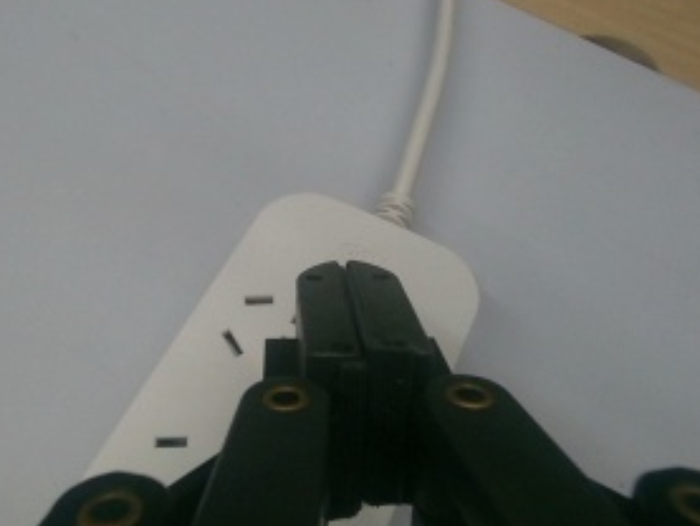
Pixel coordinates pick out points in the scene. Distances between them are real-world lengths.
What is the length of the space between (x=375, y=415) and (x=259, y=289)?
0.251 feet

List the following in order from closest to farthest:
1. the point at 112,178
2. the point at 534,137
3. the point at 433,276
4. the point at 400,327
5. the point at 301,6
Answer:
the point at 400,327 < the point at 433,276 < the point at 112,178 < the point at 534,137 < the point at 301,6

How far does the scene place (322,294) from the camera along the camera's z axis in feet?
0.32

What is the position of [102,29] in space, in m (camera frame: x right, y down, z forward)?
(-0.110, -0.104, 0.234)

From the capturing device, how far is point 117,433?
0.12 meters

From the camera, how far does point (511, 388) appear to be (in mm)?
175

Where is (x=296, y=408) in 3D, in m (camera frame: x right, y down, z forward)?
(-0.007, 0.018, 0.069)

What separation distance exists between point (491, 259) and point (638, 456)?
73 millimetres

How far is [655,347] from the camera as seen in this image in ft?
0.61

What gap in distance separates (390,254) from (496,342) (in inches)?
2.03

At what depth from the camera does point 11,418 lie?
0.15 meters

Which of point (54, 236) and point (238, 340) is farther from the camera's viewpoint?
point (54, 236)

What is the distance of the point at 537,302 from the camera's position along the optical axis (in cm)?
19.0

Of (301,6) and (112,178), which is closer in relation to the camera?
(112,178)

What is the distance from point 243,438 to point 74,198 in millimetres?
162

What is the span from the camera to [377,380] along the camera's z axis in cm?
7.7

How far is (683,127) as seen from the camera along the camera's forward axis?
23.3 centimetres

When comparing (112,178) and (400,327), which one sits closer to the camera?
(400,327)

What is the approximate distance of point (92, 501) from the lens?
5.3 centimetres

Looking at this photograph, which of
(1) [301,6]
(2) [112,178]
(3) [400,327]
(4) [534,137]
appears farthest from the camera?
(1) [301,6]

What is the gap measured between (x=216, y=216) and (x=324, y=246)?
5.7cm

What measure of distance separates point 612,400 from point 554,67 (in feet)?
0.46

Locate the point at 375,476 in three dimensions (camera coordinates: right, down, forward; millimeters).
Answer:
(3, 30, 78)
